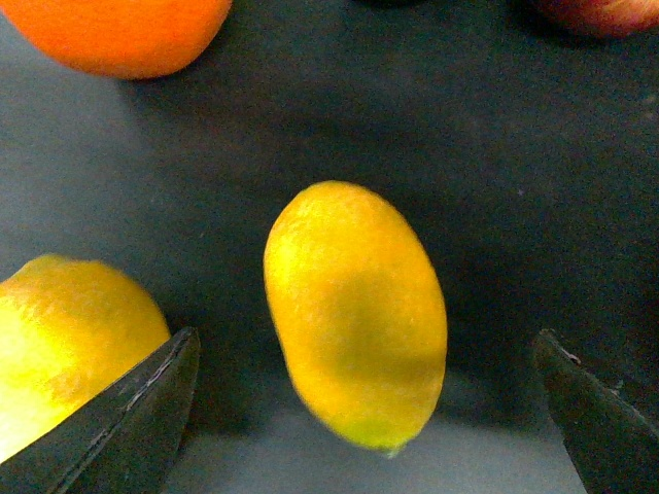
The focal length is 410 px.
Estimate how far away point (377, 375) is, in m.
0.11
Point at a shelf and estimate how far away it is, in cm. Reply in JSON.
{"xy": [484, 154], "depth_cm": 17.5}
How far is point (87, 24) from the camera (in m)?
0.14
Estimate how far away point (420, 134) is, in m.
0.18
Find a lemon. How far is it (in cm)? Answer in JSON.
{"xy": [355, 314], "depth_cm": 11.2}
